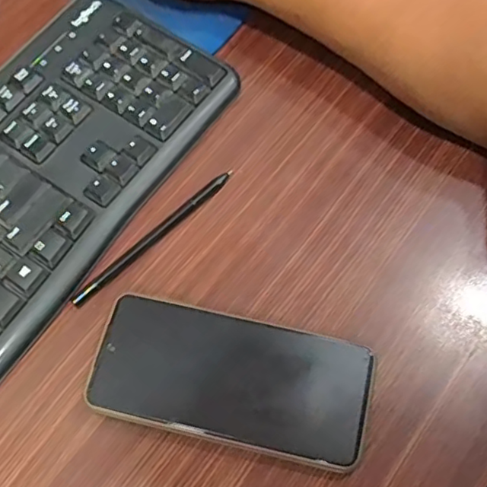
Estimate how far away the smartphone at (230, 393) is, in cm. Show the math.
Edge pixels: (98, 349), (366, 415)
Real size across the view ≈ 16.7 cm
Size in pixels = √((366 − 98)² + (415 − 349)²) = 276 px
Focal length ≈ 570 px
Distance from the camera = focal length × real size / size in pixels = 570 × 16.7 / 276 = 34.5 cm
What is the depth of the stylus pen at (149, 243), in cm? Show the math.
Edge pixels: (72, 304), (231, 171)
Real size across the view ≈ 13.7 cm
Size in pixels = √((231 − 72)² + (304 − 171)²) = 207 px
Distance from the camera = focal length × real size / size in pixels = 570 × 13.7 / 207 = 37.7 cm
